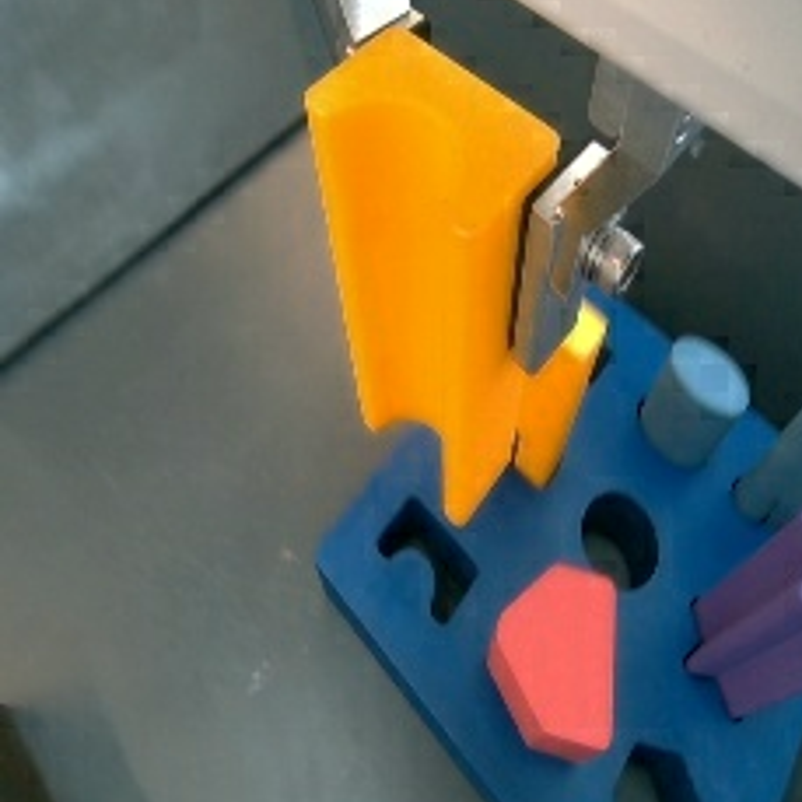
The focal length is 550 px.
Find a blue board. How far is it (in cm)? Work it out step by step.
Position in the image: (670, 719)
Endpoints: (443, 737), (734, 512)
Size in the image = sqrt((734 - 443)^2 + (737 - 512)^2) = 368 px
Actual size ≈ 18.9 cm
Depth = focal length * actual size / size in the image = 550 * 18.9 / 368 = 28.2 cm
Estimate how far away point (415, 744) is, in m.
0.304
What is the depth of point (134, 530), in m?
0.349
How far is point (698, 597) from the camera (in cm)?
29.2
